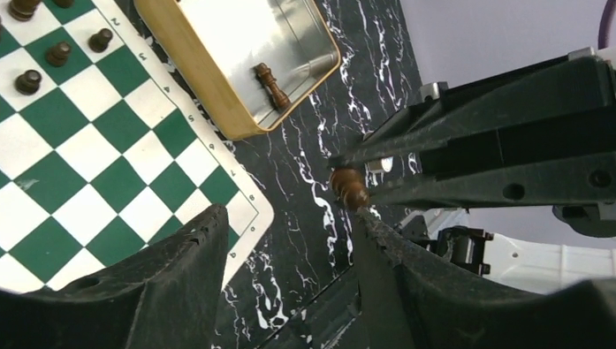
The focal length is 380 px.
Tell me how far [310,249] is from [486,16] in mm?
526

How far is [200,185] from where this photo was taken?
387 millimetres

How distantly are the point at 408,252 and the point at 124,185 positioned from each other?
0.989 ft

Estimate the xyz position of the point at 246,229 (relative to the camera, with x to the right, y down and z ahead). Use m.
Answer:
(-0.069, 0.061, 0.424)

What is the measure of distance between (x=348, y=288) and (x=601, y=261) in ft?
1.000

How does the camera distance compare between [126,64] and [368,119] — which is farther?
[368,119]

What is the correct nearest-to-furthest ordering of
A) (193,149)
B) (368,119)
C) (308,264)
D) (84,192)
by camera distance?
1. (84,192)
2. (193,149)
3. (308,264)
4. (368,119)

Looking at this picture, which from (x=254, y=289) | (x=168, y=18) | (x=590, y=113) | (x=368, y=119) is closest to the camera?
(x=590, y=113)

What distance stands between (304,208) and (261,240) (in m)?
0.082

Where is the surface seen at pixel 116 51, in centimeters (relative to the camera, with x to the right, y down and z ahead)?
(-17.4, -11.2, 33.6)

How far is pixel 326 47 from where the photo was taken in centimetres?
49.5

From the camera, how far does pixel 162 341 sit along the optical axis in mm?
72

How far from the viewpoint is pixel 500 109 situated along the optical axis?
17.5 centimetres

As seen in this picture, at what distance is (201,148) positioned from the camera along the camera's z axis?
1.284 feet

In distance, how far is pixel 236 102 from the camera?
1.212 ft

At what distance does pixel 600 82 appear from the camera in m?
0.160

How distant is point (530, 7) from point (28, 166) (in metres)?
0.736

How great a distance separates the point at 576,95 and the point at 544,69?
17 mm

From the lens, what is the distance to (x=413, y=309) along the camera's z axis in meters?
0.070

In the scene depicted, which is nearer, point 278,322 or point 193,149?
point 193,149

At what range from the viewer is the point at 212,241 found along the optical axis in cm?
11.3

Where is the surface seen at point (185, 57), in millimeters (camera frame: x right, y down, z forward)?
(-119, -113, 364)

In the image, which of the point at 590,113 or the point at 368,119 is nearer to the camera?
the point at 590,113
